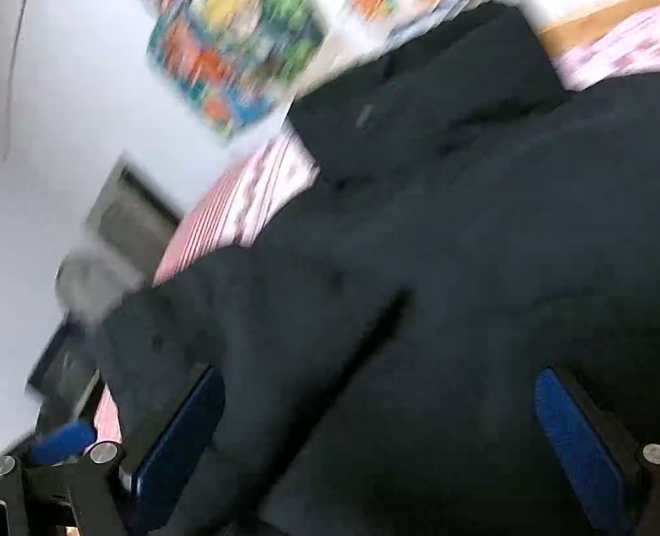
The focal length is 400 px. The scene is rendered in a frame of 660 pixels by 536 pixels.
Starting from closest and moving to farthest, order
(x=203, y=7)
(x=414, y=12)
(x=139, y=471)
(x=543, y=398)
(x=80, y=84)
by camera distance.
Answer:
(x=139, y=471)
(x=543, y=398)
(x=414, y=12)
(x=203, y=7)
(x=80, y=84)

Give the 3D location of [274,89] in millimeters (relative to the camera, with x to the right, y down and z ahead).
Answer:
(-135, -402, 852)

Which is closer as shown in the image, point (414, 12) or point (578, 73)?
point (578, 73)

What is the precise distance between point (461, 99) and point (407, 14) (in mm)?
507

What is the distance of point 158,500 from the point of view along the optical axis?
74mm

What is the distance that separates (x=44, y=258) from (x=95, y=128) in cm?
113.1

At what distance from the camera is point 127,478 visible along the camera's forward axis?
69mm

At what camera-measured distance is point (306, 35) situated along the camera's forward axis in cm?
71.4

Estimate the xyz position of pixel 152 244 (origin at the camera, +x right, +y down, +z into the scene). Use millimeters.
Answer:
(-753, -94, 1593)

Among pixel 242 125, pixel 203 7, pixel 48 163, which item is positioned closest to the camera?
pixel 203 7

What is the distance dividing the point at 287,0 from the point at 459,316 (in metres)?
0.751

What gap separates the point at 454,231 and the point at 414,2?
1.933 ft

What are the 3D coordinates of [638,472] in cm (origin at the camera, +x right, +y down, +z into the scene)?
(6.1, 4.3, 5.6)

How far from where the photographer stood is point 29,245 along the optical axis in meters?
1.874

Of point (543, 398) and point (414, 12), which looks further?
point (414, 12)

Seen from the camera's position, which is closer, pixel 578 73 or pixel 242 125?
pixel 578 73

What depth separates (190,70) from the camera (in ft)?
2.940

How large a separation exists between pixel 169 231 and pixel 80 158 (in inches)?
23.11

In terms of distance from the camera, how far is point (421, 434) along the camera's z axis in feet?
0.480

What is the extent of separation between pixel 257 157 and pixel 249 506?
0.533 metres

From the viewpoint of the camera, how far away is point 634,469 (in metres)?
0.057

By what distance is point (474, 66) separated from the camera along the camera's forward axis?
0.715ft

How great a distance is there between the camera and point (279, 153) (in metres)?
0.590
